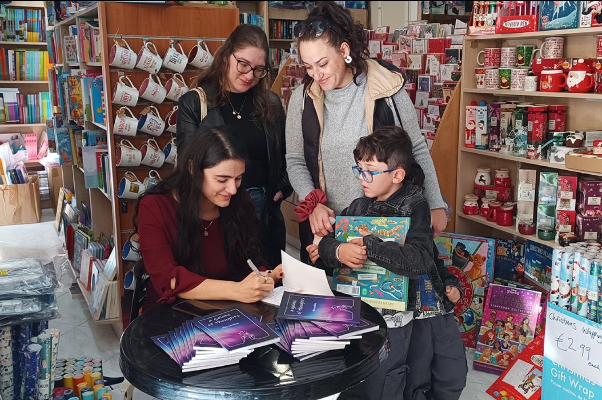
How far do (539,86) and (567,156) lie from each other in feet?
1.53

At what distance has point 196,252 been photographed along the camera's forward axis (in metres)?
2.01

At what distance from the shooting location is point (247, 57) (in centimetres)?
234

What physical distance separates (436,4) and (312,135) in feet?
19.1

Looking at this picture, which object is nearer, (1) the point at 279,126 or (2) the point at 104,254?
(1) the point at 279,126

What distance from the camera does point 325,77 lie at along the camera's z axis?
2090mm

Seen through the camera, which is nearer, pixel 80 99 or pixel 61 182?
pixel 80 99

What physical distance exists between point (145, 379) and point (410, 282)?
0.99m

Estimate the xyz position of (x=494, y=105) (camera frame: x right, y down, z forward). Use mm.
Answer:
(1040, -511, 3291)

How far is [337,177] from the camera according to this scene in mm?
2238

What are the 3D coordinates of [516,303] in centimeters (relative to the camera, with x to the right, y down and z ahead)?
(106, 51, 301)

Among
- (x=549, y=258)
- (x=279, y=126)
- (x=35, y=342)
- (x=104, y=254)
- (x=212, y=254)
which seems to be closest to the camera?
(x=35, y=342)

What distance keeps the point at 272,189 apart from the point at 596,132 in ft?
4.98

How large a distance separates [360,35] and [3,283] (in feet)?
4.54

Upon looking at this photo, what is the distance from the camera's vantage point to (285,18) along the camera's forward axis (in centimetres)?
712

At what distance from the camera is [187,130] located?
8.12ft

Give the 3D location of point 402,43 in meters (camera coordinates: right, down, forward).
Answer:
(0.70, -1.08, 4.20)

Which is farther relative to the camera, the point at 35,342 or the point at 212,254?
the point at 212,254

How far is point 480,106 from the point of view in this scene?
3314 millimetres

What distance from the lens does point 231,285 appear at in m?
1.82

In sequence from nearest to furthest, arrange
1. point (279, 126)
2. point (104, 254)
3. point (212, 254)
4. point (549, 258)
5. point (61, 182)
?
point (212, 254), point (279, 126), point (549, 258), point (104, 254), point (61, 182)

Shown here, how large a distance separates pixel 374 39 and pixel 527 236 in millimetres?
2082

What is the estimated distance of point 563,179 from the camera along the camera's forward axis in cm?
286
